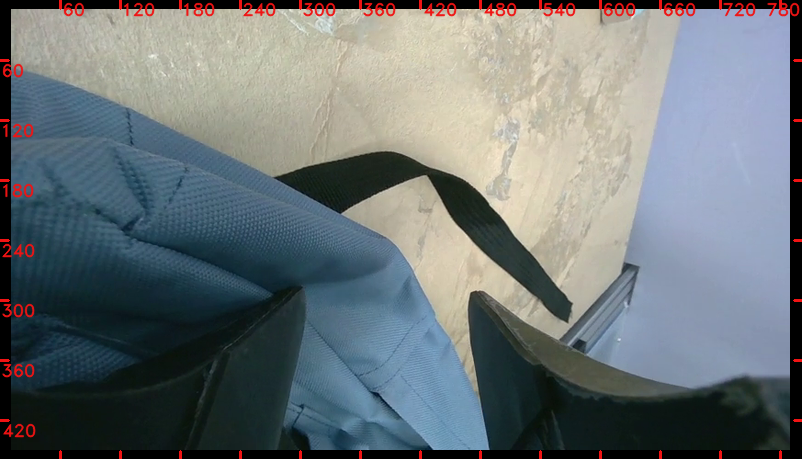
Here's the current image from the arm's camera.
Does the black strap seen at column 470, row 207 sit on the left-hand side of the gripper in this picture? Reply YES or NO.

NO

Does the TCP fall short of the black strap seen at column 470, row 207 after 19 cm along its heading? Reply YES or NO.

NO

